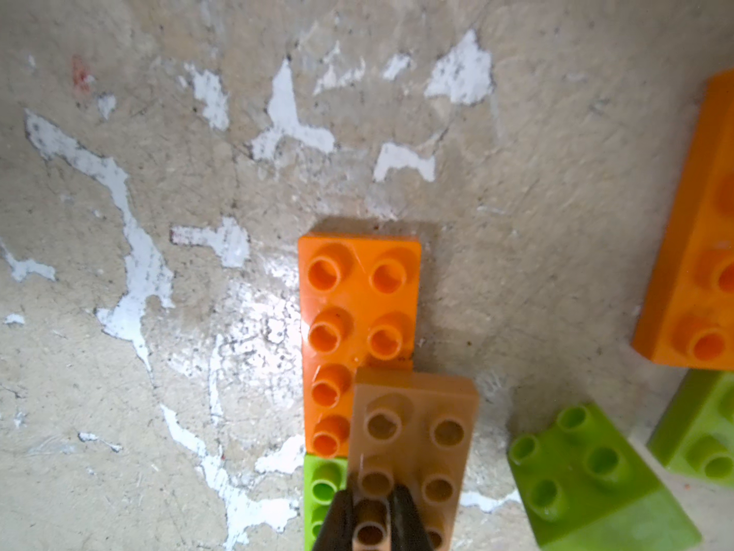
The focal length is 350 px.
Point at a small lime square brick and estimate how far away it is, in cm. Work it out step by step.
Position in the image: (584, 484)
Endpoints: (534, 534), (647, 466)
Span in the image = √((647 − 534)² + (534 − 466)²) = 132 px
Physical span ≈ 3.1 cm
Depth = focal length × physical span / span in the image = 350 × 3.1 / 132 = 8.2 cm
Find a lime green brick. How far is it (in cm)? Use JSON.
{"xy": [322, 484], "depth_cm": 11.3}
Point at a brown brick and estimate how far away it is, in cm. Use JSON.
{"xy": [434, 408], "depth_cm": 8.8}
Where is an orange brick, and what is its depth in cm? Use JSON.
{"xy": [358, 291], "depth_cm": 9.2}
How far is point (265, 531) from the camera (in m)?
0.137
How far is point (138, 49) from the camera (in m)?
0.088
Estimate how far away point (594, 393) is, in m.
0.106
